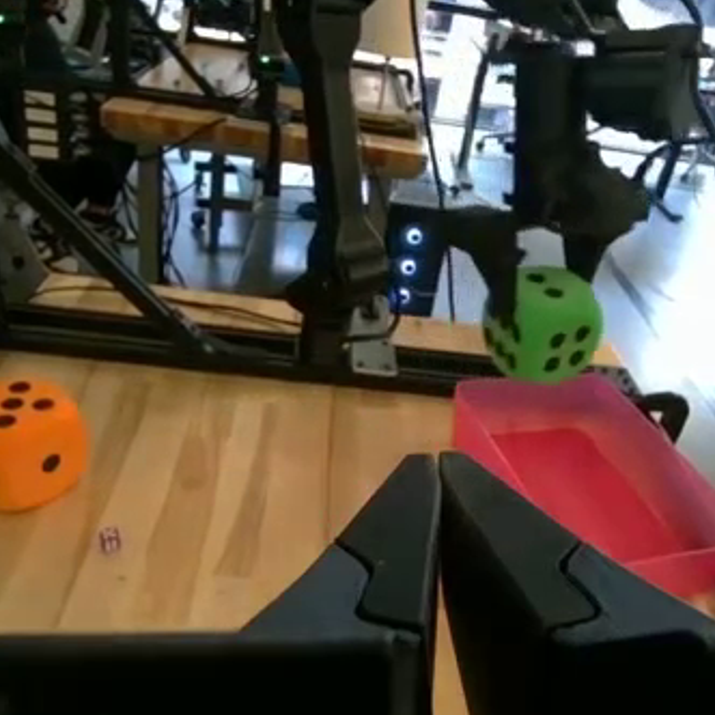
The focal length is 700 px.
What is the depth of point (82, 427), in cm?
58.1
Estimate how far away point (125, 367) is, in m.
0.76
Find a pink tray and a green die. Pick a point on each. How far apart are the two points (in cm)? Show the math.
Pink tray: pixel (563, 440), depth ≈ 77.5 cm
Green die: pixel (543, 347), depth ≈ 57.7 cm
Gap in the image plane ≈ 11.7 cm
Depth gap = 77.5 − 57.7 = 19.8 cm
Straight-line distance = √(gap in the image plane² + depth gap²) = √(11.7² + 19.8²) = 23.0 cm
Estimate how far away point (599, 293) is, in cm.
326.3
